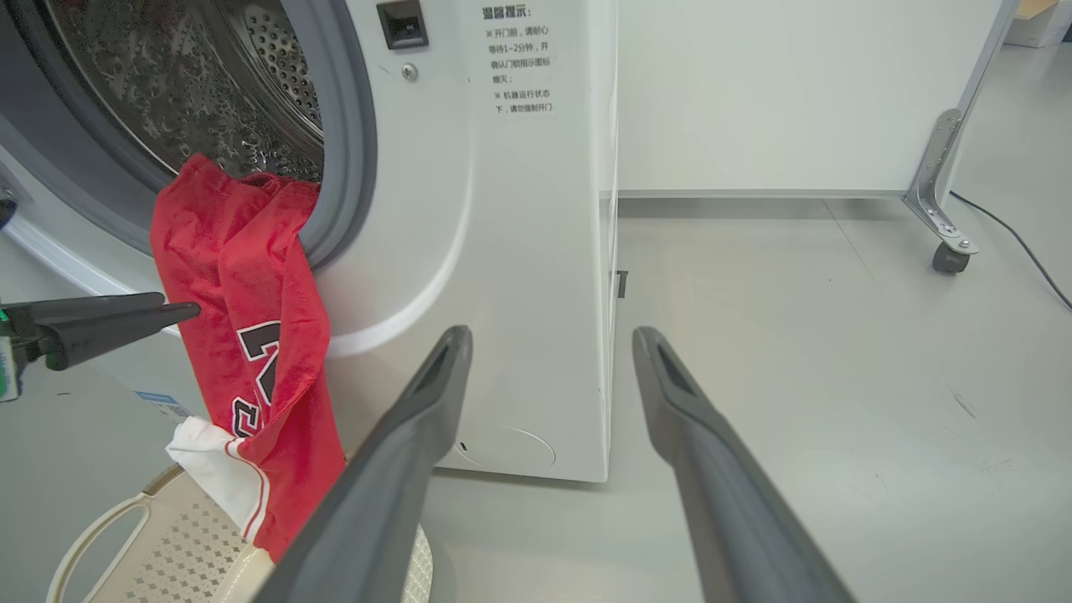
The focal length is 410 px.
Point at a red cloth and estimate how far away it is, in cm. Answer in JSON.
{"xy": [232, 265], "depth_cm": 30.2}
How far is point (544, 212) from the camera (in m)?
0.225
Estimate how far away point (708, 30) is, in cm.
62.7
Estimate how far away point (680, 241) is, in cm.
81.2
